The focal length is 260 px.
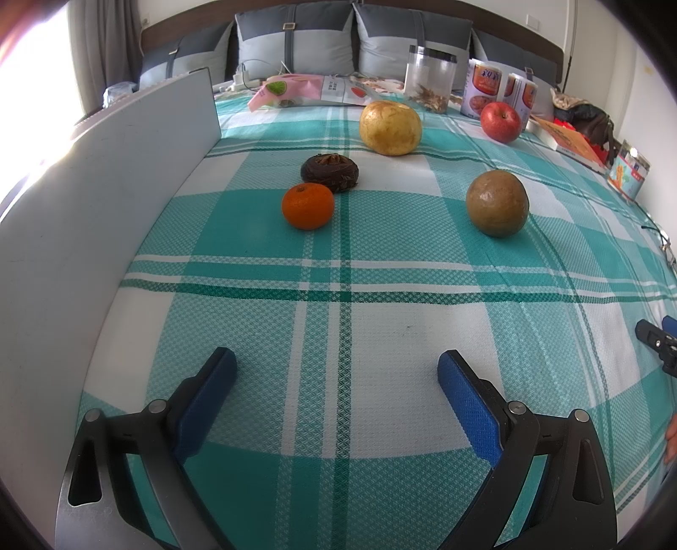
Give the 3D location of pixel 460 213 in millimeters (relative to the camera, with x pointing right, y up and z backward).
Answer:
(95, 51, -177)

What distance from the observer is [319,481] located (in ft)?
0.26

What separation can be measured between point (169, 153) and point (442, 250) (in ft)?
0.76

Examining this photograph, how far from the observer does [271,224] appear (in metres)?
0.17

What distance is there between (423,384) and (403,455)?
33mm

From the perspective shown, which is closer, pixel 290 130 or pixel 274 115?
pixel 290 130

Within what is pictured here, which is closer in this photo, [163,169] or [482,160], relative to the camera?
[163,169]

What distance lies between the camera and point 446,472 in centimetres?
7.9

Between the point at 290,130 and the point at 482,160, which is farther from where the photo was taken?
the point at 290,130

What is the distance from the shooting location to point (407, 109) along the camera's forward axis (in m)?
0.20

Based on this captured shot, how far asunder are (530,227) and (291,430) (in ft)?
0.74

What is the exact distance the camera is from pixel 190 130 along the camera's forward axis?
0.653ft

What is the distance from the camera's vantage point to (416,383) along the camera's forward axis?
0.10 meters

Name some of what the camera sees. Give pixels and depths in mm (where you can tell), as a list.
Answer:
- yellow pear-like fruit [391, 127]: 201 mm
- small orange [307, 206]: 149 mm
- teal-and-white checked cloth [338, 317]: 126 mm
- pink packet [287, 89]: 312 mm
- white panel [97, 203]
- dark wrinkled fruit [330, 172]: 175 mm

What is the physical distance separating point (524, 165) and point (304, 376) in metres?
0.36

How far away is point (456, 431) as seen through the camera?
0.09 m

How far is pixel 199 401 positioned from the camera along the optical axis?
0.07 m

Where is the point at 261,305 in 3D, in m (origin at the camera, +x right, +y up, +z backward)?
(-0.038, -0.013, -0.129)
